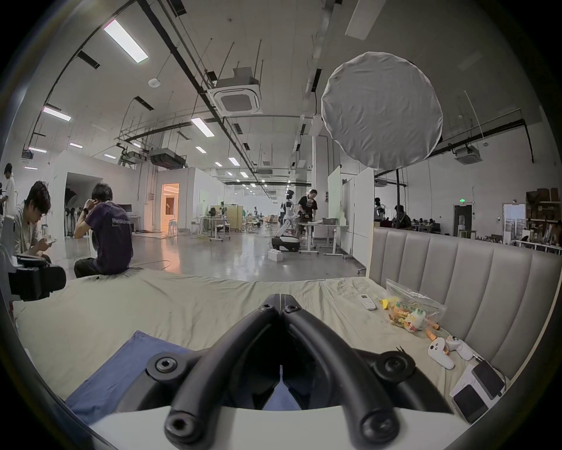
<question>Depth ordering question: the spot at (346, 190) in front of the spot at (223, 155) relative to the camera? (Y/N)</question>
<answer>Y</answer>
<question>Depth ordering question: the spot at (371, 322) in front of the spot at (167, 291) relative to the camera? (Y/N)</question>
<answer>Y</answer>
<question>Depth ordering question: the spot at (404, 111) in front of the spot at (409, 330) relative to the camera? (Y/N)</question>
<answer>N</answer>
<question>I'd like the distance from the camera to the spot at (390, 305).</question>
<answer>About 0.509 m</answer>
